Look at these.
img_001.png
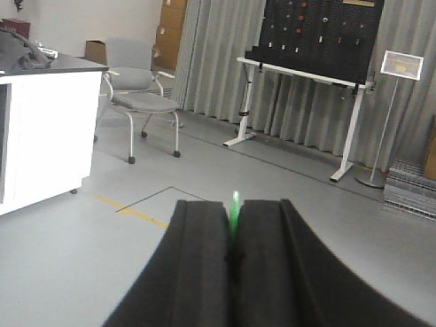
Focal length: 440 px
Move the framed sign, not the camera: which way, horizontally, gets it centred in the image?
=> Left
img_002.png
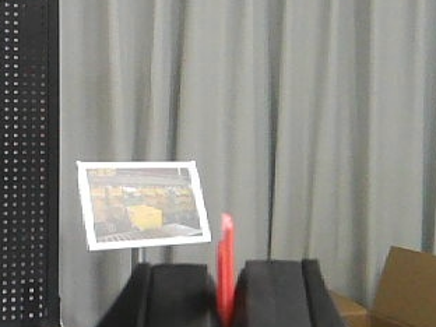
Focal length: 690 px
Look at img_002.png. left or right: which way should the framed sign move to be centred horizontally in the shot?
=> Right
